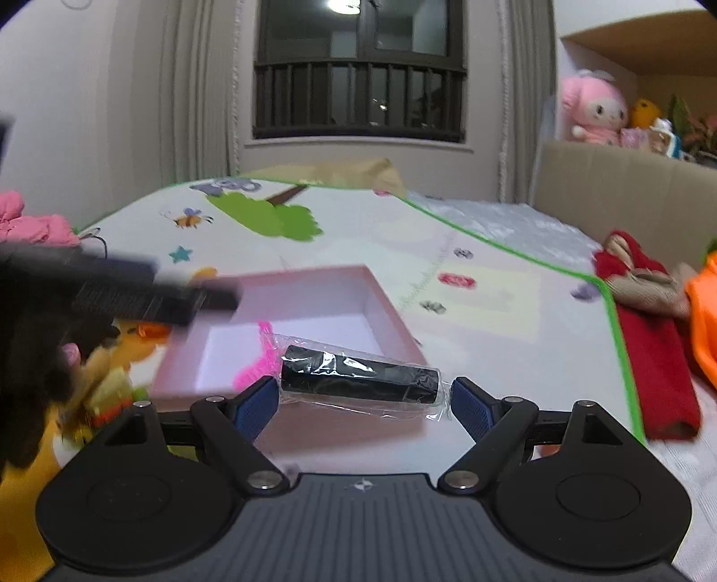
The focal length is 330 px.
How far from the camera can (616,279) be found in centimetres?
42.4

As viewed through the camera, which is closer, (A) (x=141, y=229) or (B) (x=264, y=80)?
(A) (x=141, y=229)

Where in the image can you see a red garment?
[650, 349]

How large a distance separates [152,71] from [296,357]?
225.7 centimetres

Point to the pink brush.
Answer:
(258, 363)

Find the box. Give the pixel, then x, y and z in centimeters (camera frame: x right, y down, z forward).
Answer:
(341, 291), at (-2.7, -1.3, 39.3)

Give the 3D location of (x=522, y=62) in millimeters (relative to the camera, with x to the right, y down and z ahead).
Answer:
(1023, -1550, 1553)

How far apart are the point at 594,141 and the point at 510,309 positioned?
1185mm

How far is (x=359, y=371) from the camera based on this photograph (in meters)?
0.131

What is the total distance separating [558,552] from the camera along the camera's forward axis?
3.3cm

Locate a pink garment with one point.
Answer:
(32,224)

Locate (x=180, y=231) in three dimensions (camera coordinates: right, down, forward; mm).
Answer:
(-366, -142, 584)

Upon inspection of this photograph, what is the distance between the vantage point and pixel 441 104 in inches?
75.31

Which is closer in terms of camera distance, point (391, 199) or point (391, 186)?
point (391, 199)

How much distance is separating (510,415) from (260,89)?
2289 mm

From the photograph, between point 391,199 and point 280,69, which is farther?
point 280,69

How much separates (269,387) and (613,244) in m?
0.794

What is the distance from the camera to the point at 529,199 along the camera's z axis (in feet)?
6.273

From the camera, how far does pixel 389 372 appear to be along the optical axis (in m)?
0.133

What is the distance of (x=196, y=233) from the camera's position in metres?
0.593

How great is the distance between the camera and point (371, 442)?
23.9 cm
